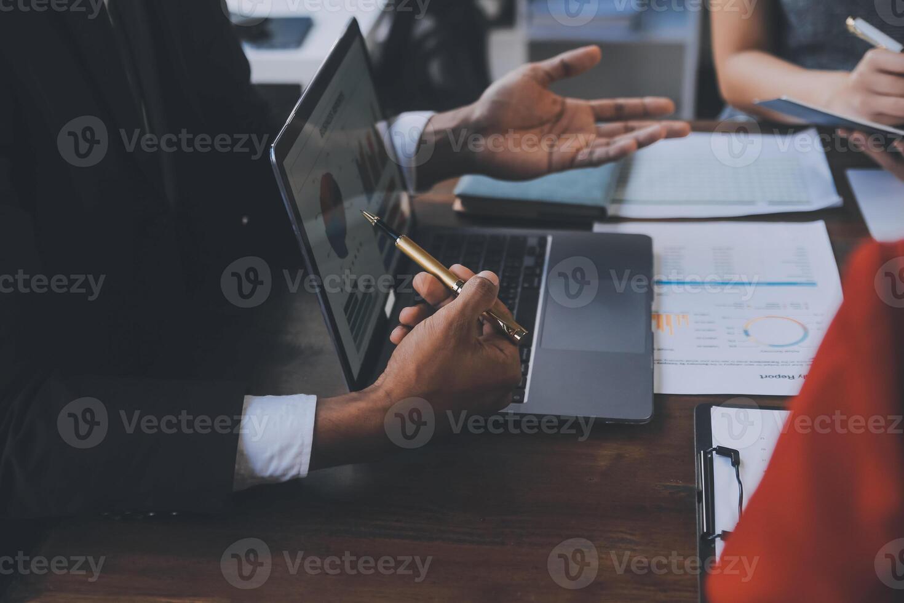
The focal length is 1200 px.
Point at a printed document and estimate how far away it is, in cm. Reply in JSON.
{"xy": [737, 304], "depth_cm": 96.9}
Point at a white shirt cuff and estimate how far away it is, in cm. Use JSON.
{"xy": [274, 439], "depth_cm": 82.8}
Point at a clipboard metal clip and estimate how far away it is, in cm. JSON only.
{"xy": [711, 489], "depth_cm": 81.7}
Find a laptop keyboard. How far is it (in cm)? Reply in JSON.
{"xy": [510, 271], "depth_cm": 100.7}
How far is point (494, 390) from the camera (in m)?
0.85
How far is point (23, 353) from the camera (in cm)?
82.1
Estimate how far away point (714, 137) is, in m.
1.22
